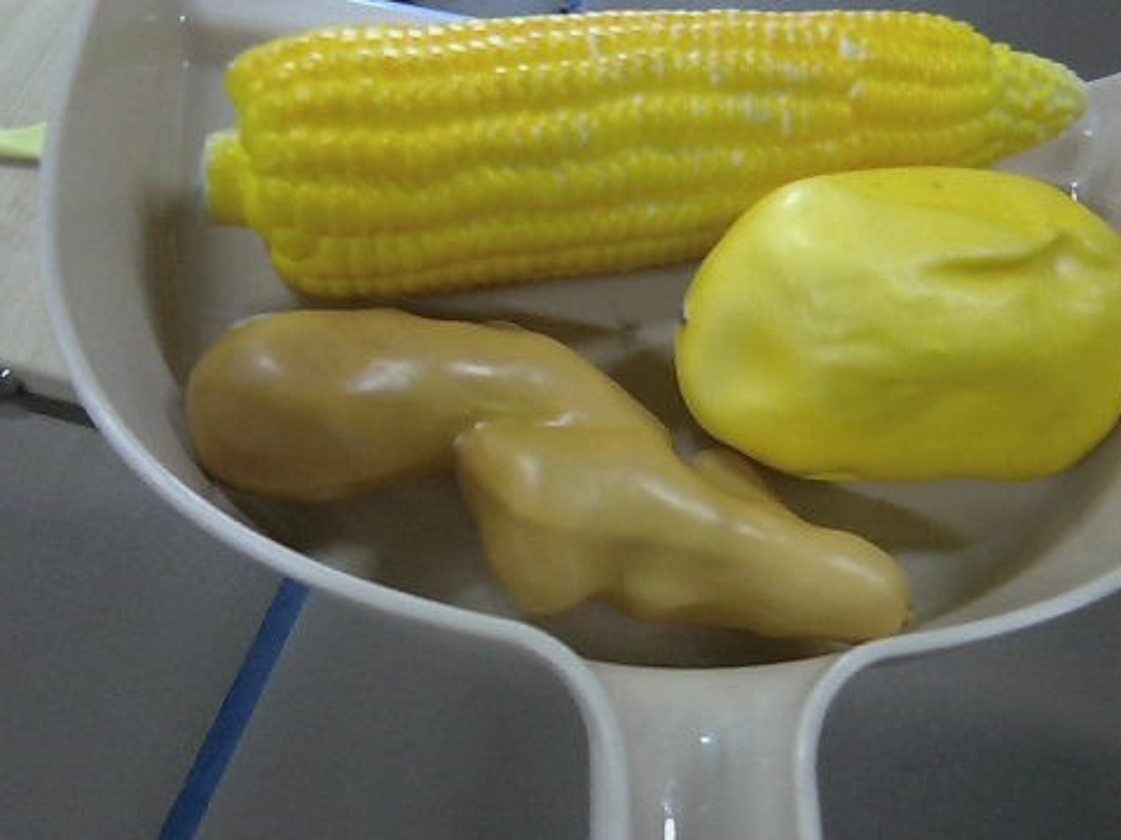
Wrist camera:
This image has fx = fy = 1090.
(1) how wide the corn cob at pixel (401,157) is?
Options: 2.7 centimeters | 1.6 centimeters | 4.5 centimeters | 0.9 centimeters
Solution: 4.5 centimeters
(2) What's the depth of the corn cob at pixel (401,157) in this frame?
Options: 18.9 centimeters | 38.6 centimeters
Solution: 18.9 centimeters
